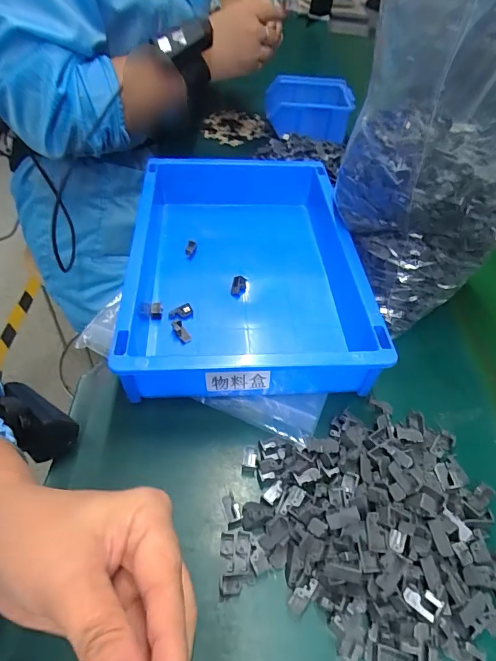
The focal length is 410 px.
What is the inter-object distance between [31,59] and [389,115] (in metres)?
0.386

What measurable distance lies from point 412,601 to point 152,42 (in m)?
0.593

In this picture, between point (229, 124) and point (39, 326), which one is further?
point (39, 326)

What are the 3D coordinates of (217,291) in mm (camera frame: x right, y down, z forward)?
(-31, -39, 412)

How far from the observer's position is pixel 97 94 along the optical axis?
48.3 centimetres

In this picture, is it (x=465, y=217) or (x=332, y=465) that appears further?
(x=465, y=217)

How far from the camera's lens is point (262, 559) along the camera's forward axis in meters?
0.263

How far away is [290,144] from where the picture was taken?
0.615 metres

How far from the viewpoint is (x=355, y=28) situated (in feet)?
3.680

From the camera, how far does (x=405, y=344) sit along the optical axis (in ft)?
1.311

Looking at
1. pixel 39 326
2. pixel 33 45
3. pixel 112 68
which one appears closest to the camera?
pixel 33 45

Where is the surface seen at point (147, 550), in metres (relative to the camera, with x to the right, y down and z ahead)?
(-0.042, 0.093, 0.173)

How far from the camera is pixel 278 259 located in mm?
453

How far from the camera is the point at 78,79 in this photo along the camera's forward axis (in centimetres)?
47.0

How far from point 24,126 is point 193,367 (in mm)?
402

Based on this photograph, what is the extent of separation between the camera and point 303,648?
0.802ft

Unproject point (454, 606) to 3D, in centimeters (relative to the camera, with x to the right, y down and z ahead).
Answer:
(12.2, 16.3, 24.3)

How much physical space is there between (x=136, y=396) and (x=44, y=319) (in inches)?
46.31

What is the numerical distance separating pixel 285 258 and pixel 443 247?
0.159 metres

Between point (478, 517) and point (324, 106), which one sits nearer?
point (478, 517)

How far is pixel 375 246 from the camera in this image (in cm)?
39.2

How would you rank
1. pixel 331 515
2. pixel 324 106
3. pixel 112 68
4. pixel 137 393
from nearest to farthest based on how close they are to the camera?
pixel 331 515, pixel 137 393, pixel 112 68, pixel 324 106

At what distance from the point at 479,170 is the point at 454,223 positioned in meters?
0.043
